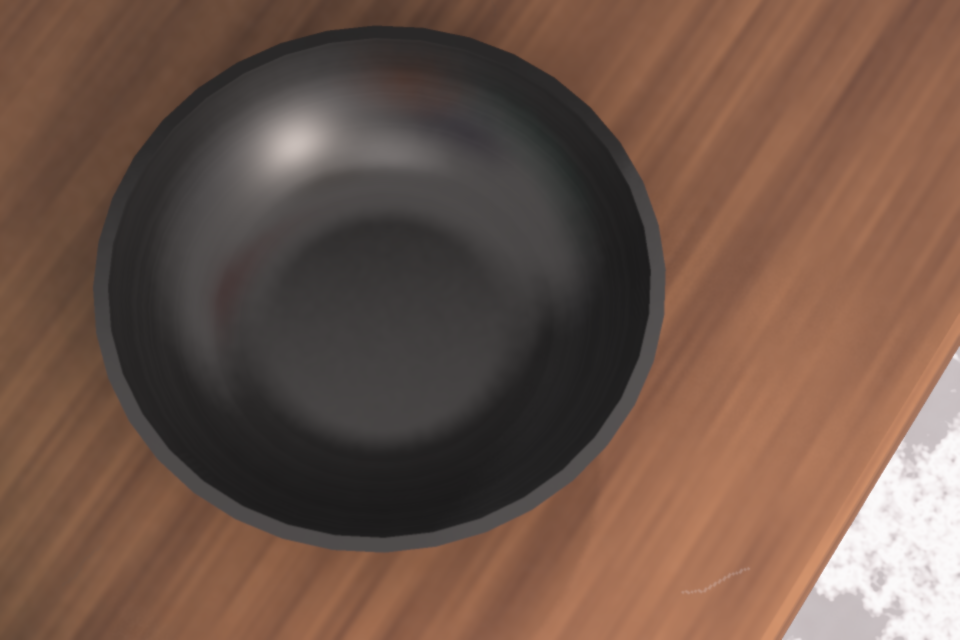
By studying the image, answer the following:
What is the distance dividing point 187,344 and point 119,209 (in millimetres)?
32

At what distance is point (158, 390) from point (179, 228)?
38mm

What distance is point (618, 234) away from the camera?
22.17 inches

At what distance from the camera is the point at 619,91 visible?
0.599 metres

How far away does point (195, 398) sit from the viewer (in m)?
0.560

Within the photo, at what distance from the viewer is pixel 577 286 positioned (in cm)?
57.0

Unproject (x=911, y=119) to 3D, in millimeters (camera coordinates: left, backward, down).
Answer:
(-94, -596, -44)

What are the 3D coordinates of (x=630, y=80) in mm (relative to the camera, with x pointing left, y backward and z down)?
(-33, -600, -53)

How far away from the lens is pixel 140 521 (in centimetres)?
56.3

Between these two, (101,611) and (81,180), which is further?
(81,180)

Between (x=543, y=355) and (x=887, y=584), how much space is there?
83.0 cm

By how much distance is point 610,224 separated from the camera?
0.565 m

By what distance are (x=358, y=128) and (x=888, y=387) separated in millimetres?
125

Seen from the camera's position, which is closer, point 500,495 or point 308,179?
point 500,495

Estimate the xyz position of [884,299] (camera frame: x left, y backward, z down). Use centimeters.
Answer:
(-8.6, -58.0, -0.4)

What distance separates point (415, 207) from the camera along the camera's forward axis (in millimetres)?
585

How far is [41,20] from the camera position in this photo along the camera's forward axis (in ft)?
1.992

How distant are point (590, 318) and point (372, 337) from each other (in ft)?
0.152

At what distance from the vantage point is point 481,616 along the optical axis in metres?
0.554

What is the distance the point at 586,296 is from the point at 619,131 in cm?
4.6
